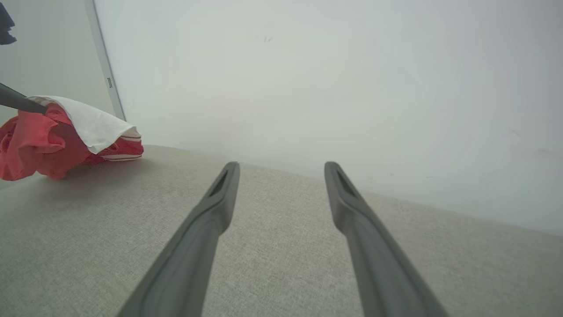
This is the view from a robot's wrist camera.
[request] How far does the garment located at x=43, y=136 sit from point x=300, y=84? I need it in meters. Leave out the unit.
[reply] 0.454
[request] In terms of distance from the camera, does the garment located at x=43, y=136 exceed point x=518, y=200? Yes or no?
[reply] no
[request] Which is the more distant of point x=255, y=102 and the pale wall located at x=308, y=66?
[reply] point x=255, y=102
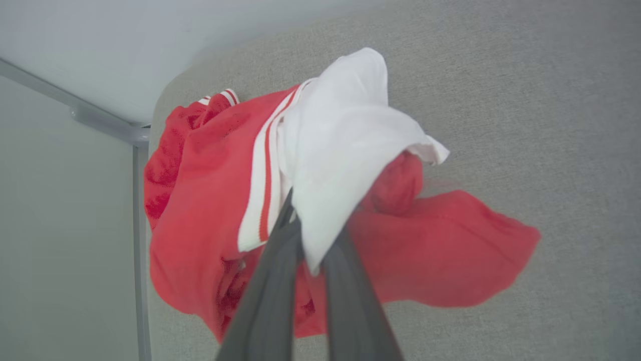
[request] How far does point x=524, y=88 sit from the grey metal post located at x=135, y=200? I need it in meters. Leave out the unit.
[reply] 0.801
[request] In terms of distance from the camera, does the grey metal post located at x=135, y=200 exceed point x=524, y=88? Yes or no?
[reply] yes
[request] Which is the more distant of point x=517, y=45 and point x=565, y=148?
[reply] point x=517, y=45
